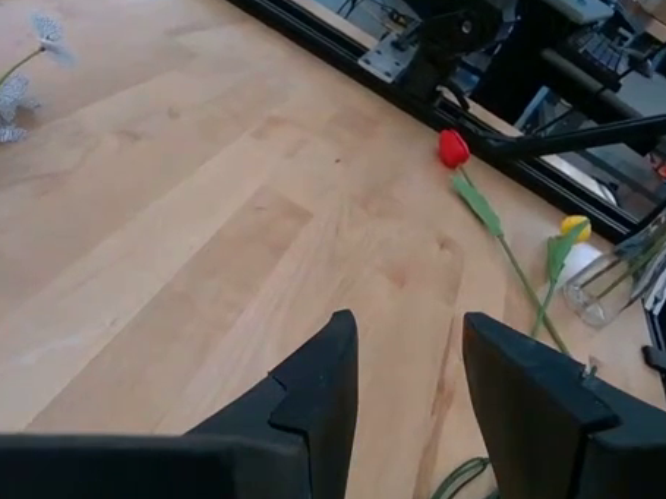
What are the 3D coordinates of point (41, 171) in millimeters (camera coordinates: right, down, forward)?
(-185, -49, 314)

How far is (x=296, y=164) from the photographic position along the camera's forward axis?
43.3 centimetres

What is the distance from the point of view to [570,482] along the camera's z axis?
0.058 meters

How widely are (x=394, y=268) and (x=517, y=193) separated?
278 millimetres

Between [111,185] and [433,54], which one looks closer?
[111,185]

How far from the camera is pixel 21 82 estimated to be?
1.070ft

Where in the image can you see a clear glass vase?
(631,268)

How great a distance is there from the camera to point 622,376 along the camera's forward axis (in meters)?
0.414

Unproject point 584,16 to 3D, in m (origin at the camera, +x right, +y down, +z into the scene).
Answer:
(0.501, -0.463, 0.913)

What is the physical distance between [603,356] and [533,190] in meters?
0.252

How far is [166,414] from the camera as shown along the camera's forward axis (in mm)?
241

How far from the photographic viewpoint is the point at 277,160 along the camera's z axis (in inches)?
16.72

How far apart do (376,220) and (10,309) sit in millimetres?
274

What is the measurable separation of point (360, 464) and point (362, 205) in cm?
23.3

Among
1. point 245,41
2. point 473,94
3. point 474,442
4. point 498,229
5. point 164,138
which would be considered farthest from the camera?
point 473,94

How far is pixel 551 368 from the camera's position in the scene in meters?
0.072

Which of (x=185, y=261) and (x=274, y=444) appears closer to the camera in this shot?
(x=274, y=444)

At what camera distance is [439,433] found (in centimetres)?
29.5
